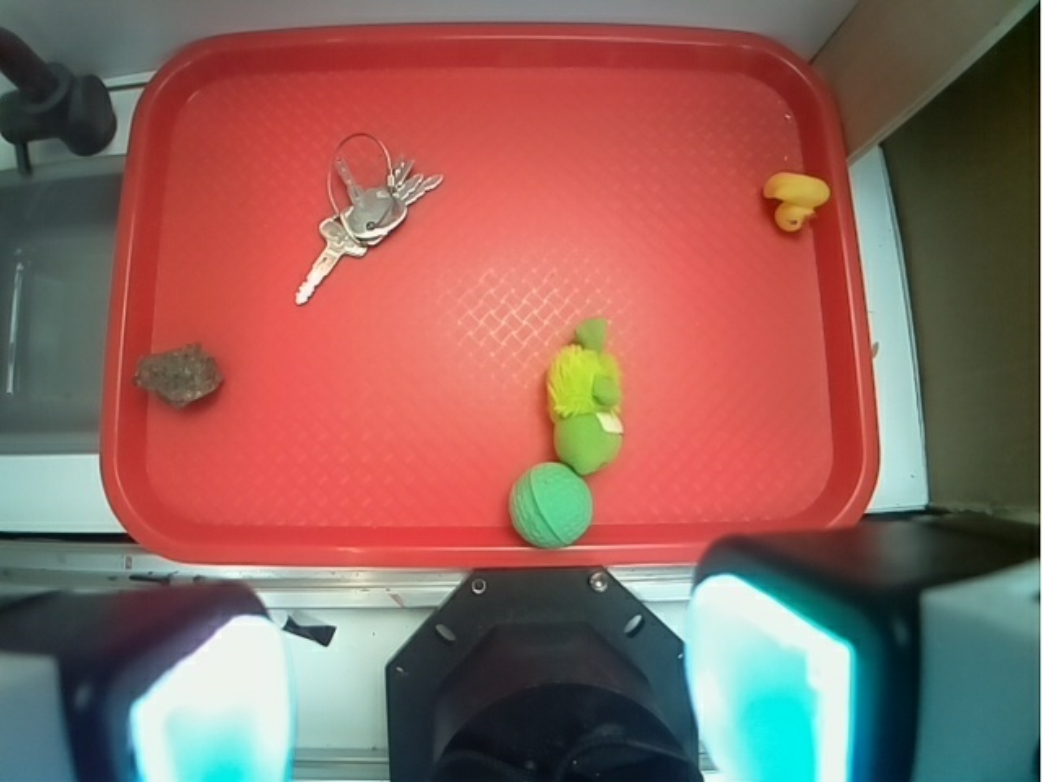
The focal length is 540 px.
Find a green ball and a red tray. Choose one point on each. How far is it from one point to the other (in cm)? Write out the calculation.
Green ball: pixel (551, 504), depth ≈ 24.5 cm
Red tray: pixel (490, 538), depth ≈ 26.3 cm
Difference in the image plane ≈ 3.4 cm
Depth difference = 26.3 - 24.5 = 1.8 cm
Total distance = √(difference in the image plane² + depth difference²) = √(3.4² + 1.8²) = 3.8 cm
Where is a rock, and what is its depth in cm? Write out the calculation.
Position in the image: (179, 373)
Opposite edges: (140, 387), (219, 367)
Apparent size = √((219 - 140)² + (387 - 367)²) = 81 px
Real size ≈ 4.2 cm
Depth = focal length × real size / apparent size = 540 × 4.2 / 81 = 28.0 cm
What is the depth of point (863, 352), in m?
0.274
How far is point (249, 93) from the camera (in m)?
0.295
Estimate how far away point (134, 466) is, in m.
0.267
